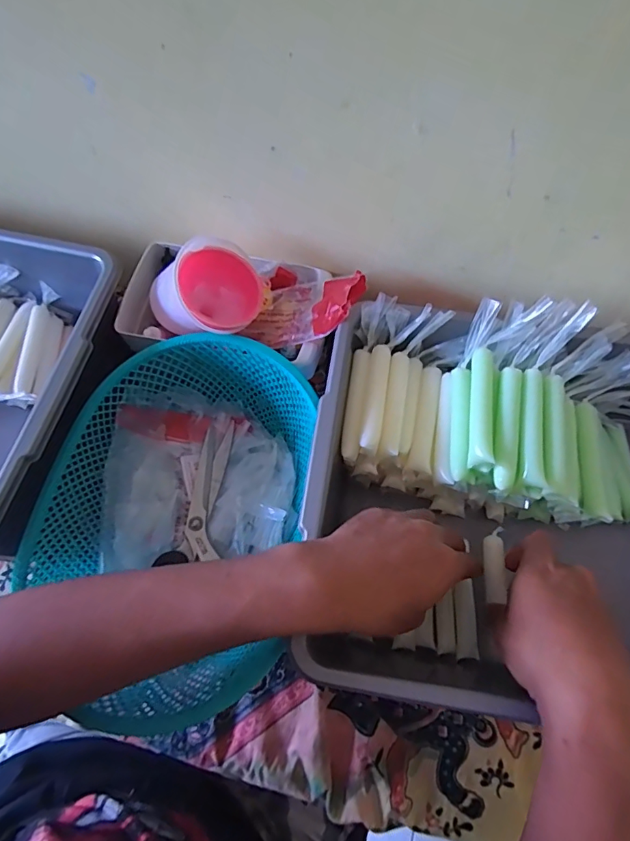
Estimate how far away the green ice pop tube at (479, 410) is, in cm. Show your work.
Endpoints: (482, 348), (480, 472)
Actual span ~ 10.2 cm
Span in the image = sqrt((482 - 480)**2 + (472 - 348)**2) = 124 px
Focal length ~ 470 px
Depth = focal length * actual span / span in the image = 470 * 10.2 / 124 = 38.7 cm
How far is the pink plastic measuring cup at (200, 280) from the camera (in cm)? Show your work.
Endpoints: (150, 290), (266, 290)
Actual span ~ 10.6 cm
Span in the image = 266 - 150 = 116 px
Depth = focal length * actual span / span in the image = 470 * 10.6 / 116 = 42.9 cm
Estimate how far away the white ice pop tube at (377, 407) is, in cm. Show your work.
Endpoints: (382, 344), (368, 456)
Actual span ~ 9.6 cm
Span in the image = sqrt((382 - 368)**2 + (456 - 344)**2) = 113 px
Depth = focal length * actual span / span in the image = 470 * 9.6 / 113 = 39.9 cm
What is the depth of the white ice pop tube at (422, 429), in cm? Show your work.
Endpoints: (428, 366), (418, 479)
Actual span ~ 10.2 cm
Span in the image = sqrt((428 - 418)**2 + (479 - 366)**2) = 113 px
Depth = focal length * actual span / span in the image = 470 * 10.2 / 113 = 42.4 cm
